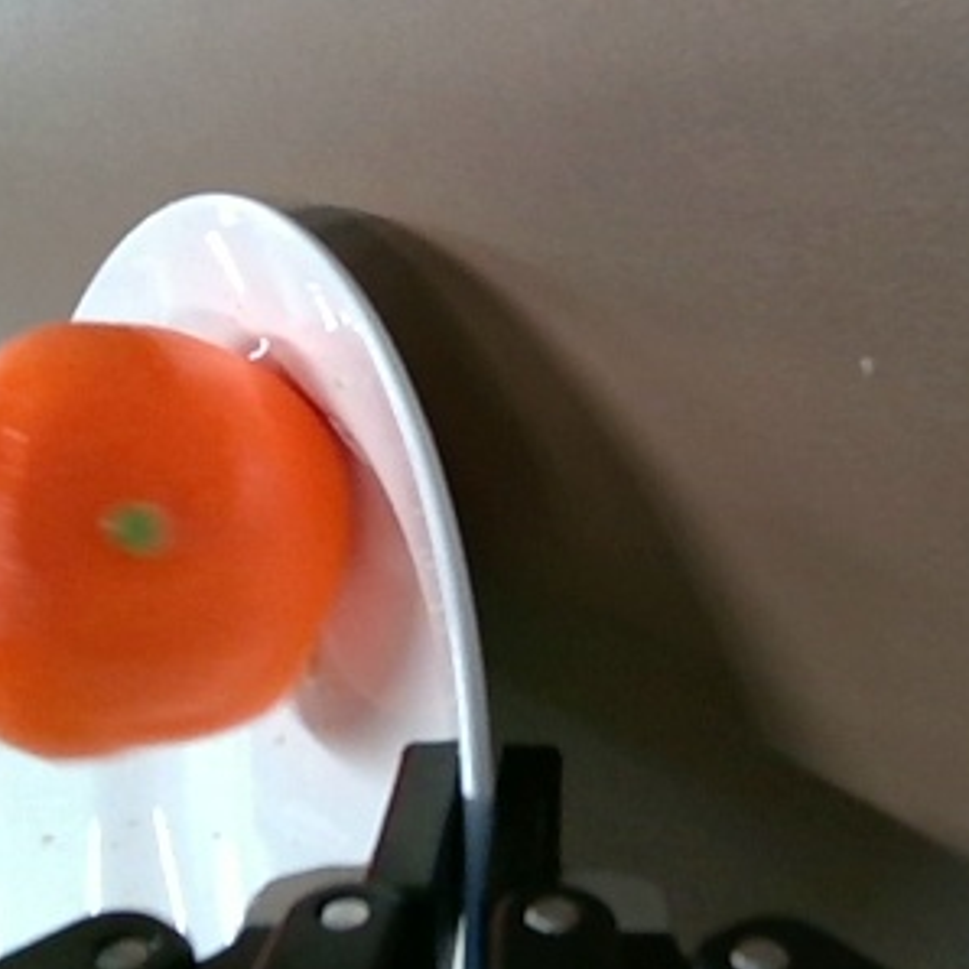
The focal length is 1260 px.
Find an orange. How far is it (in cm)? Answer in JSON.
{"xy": [125, 508], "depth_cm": 18.9}
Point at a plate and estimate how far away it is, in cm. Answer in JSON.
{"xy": [177, 834], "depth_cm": 28.1}
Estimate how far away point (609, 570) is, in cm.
18.1
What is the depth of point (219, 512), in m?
0.20
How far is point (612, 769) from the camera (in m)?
0.19
